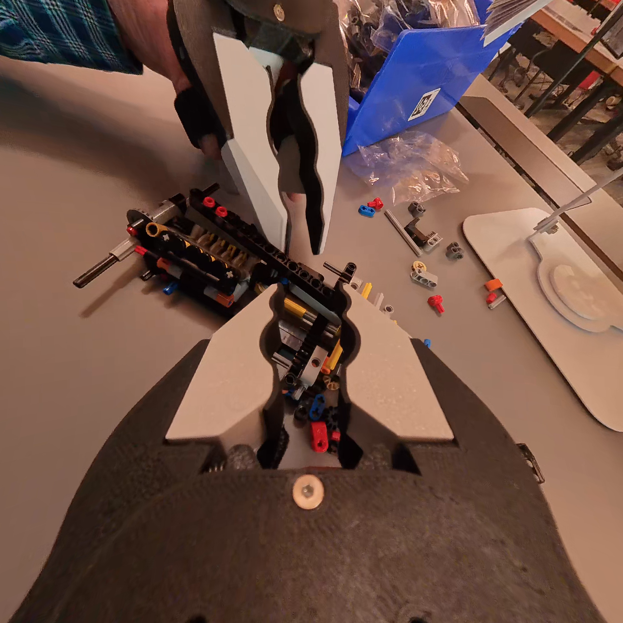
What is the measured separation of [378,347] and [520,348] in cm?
20.7

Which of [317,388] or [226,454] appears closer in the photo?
[226,454]

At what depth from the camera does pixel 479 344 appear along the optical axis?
214 mm

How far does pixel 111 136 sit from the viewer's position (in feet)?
0.68

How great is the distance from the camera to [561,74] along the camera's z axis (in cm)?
104.7

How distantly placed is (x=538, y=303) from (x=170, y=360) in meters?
0.32

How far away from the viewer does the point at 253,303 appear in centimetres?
11.3

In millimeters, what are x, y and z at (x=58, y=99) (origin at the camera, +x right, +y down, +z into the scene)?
(-202, -170, 209)

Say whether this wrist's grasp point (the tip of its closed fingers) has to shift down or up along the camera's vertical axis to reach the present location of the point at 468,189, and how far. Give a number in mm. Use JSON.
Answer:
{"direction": "up", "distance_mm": 132}

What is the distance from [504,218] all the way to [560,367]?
0.570 feet

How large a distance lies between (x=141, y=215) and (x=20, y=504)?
0.461ft

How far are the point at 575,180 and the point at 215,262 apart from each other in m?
0.57

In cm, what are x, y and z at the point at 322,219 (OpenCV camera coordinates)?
(0.7, -5.6, 15.9)

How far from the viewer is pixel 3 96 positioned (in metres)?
0.20

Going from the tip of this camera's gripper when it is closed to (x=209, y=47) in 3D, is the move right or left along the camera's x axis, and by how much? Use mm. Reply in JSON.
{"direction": "left", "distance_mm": 45}

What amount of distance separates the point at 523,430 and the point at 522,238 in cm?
21.3

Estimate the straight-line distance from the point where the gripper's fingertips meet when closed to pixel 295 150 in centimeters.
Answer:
8.9

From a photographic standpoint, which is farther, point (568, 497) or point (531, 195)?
point (531, 195)

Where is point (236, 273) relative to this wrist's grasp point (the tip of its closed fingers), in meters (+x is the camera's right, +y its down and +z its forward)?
(-0.042, -0.006, -0.007)

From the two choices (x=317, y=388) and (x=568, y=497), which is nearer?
(x=317, y=388)

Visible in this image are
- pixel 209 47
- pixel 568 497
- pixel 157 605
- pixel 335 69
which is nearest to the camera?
pixel 157 605

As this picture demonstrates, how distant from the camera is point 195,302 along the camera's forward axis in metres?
0.17

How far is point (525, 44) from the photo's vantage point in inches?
51.06

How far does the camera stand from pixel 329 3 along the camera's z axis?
0.14 m

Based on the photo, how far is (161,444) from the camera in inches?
2.39

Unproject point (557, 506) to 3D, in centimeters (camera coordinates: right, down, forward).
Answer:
(16.0, 12.7, 17.1)

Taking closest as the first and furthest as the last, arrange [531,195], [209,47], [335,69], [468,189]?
[209,47] → [335,69] → [468,189] → [531,195]
